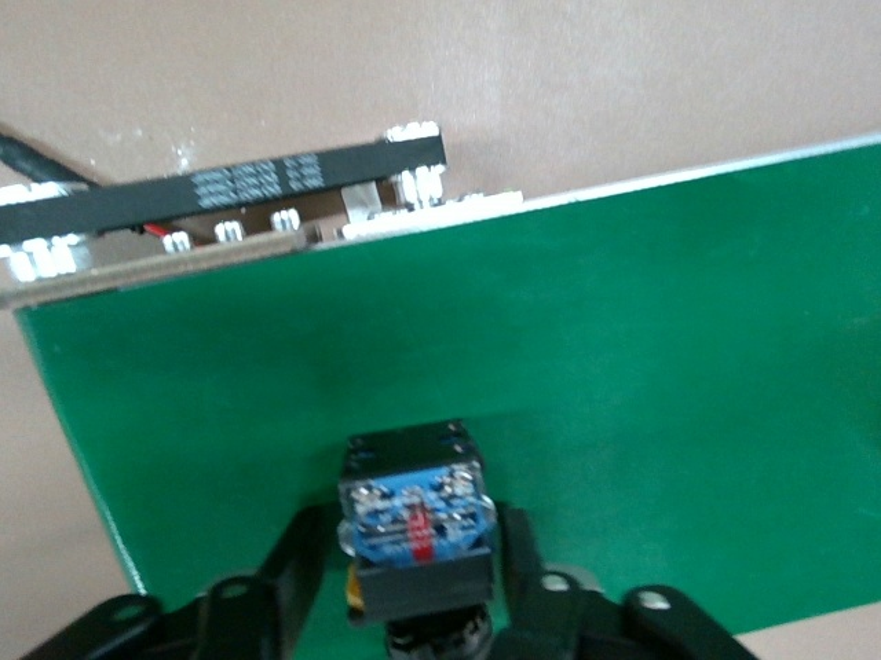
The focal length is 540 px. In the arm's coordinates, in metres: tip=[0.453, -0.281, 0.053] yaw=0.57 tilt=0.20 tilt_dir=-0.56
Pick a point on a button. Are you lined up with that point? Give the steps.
Button: pixel (421, 545)
Going straight down, the gripper lands at: (411, 537)
Gap right in the image ≈ 0.002 m
Gap up in the image ≈ 0.024 m
Image right, in the arm's axes = (cos(yaw), sin(yaw)) = (cos(0.57), sin(0.57)) = (0.842, 0.540)
Image up, in the arm's axes = (-sin(yaw), cos(yaw)) = (-0.540, 0.842)
Move = gap right * image right + gap up * image up = 0.002 * (0.842, 0.540) + 0.024 * (-0.540, 0.842) = (-0.011, 0.021) m
Goal = tip + move = (0.453, -0.281) + (-0.011, 0.021) = (0.442, -0.260) m
Distance to move = sqrt((-0.011)^2 + 0.021^2) = 0.024 m
Lined up (within 0.02 m)? 0.024 >= 0.02, so no
